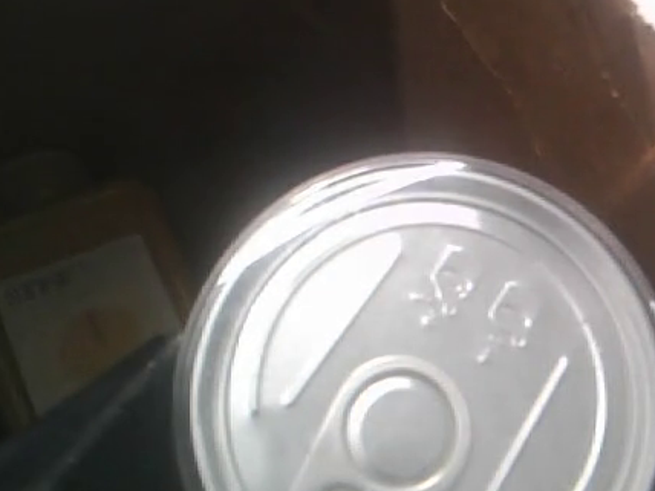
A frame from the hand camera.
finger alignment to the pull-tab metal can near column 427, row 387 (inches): left: 0.0; up: 0.8
